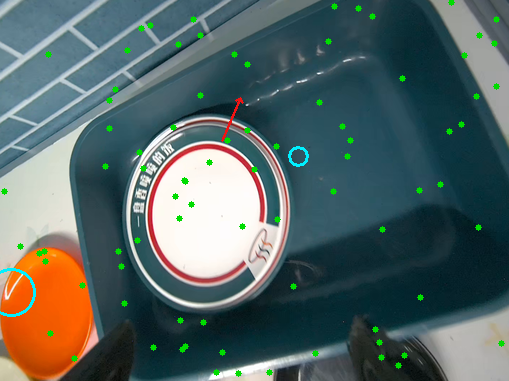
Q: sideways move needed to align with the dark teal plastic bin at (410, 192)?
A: right: 0.170 metres
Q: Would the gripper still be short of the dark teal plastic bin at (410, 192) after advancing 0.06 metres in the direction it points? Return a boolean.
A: true
